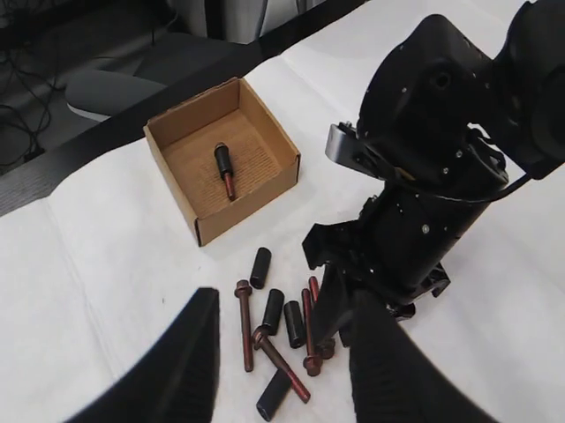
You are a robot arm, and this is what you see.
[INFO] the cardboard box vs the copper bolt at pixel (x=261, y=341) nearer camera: The copper bolt
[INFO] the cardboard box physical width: 14.4 centimeters
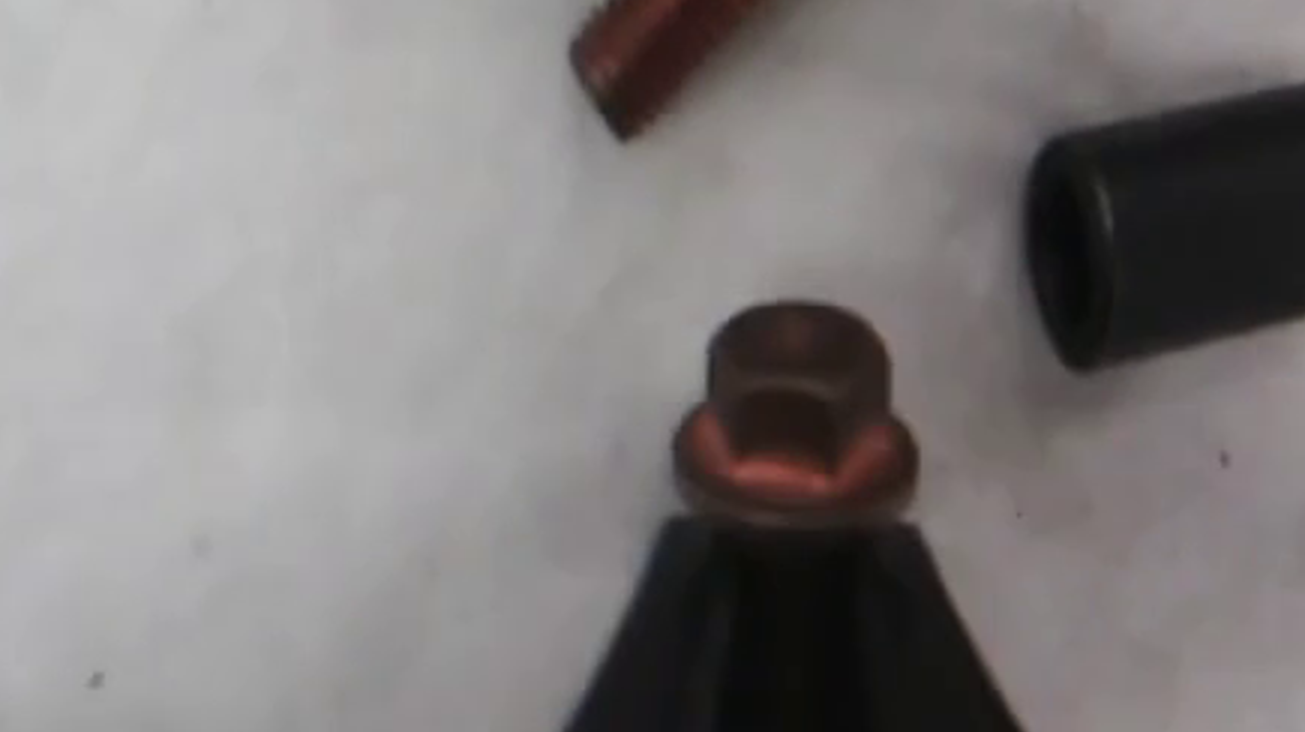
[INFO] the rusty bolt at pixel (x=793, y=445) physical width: 1.4 centimeters
